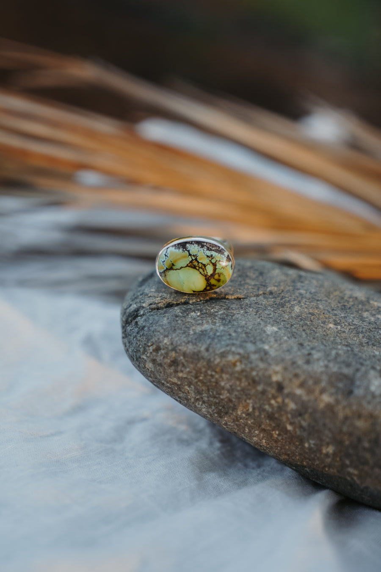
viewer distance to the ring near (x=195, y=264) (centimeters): 12.8
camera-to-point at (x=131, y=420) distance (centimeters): 13.2
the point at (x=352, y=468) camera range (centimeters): 10.3
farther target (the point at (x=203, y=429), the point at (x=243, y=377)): point at (x=203, y=429)
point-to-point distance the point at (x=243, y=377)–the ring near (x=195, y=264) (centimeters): 3.2
